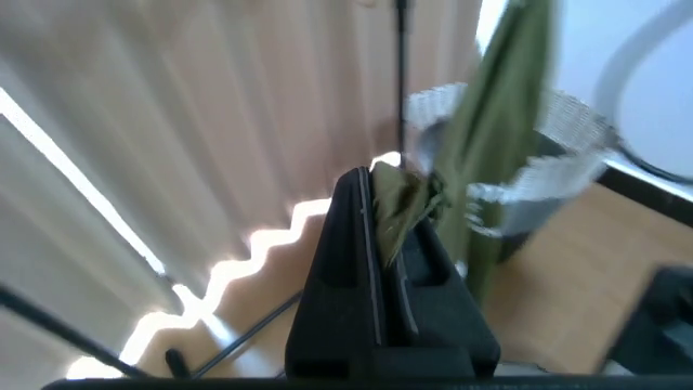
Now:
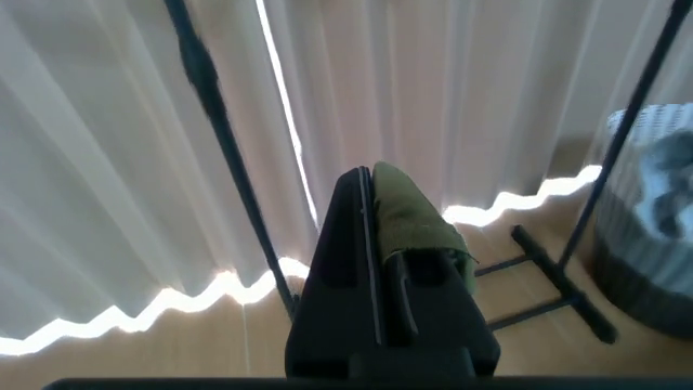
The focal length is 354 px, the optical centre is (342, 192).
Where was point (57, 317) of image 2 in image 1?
out of view
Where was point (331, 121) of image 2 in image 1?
[136, 173]
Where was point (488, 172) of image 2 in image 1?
[321, 169]
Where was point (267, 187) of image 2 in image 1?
[88, 259]
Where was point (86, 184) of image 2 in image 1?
out of view
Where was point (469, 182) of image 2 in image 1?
[307, 182]
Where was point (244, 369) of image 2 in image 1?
out of view
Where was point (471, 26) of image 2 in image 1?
[252, 48]
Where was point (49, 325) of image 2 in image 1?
out of view
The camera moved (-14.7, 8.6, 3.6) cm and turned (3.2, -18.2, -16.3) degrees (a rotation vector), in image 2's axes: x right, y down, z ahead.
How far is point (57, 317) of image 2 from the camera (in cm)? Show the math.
In image 1: out of view, so can't triangulate
Depth by eye ≈ 104.1 cm
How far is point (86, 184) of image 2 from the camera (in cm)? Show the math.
In image 1: out of view, so can't triangulate
Depth by eye ≈ 80.2 cm
